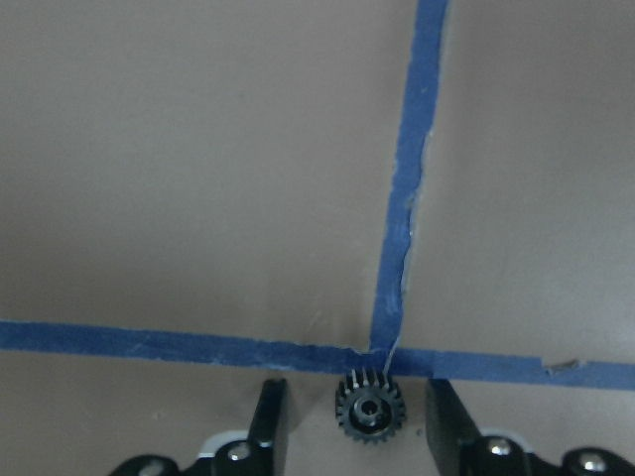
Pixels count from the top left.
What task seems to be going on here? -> The gripper seems to be lining up to pick up, or having just released, a small gear on the taped surface.
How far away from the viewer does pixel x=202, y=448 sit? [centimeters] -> approximately 16.6 centimetres
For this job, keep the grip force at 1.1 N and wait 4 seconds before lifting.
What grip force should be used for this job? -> The grip force should be 1.1 N.
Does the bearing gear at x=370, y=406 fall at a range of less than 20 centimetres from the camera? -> yes
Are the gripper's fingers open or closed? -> The fingers are open, with a gap between them.
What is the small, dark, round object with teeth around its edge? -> It is a gear with a raised hub and a hole in the middle.
